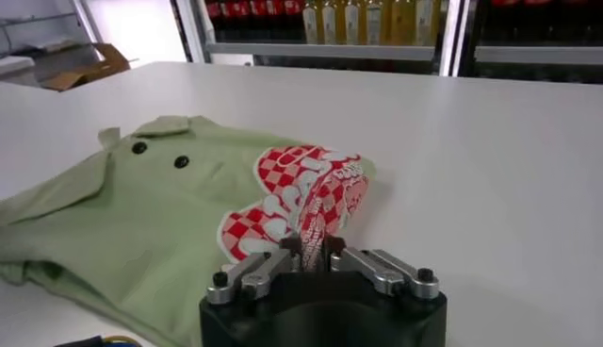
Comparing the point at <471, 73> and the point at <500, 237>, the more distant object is the point at <471, 73>.
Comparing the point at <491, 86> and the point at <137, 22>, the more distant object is the point at <137, 22>.
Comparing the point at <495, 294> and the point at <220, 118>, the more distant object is the point at <220, 118>.
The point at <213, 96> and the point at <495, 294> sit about 483 mm from each other.
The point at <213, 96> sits 531 mm from the camera.
